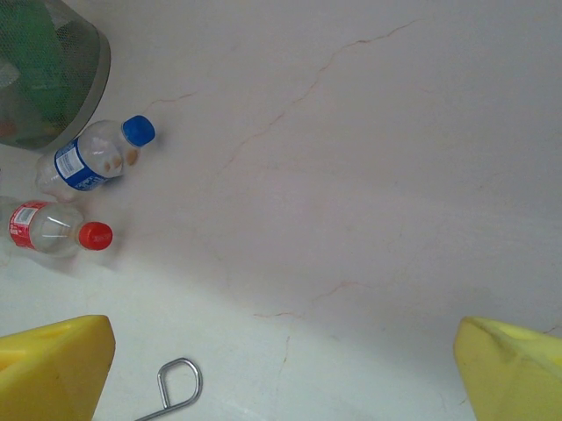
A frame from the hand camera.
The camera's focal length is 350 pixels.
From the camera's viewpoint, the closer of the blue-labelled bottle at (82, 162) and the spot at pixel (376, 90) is the spot at pixel (376, 90).
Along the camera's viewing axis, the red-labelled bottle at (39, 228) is 37.2cm out.
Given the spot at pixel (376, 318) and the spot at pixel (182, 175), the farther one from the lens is the spot at pixel (182, 175).
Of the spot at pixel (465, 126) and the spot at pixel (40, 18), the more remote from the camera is the spot at pixel (40, 18).
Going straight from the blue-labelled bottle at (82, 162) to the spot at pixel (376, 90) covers 30.9cm.
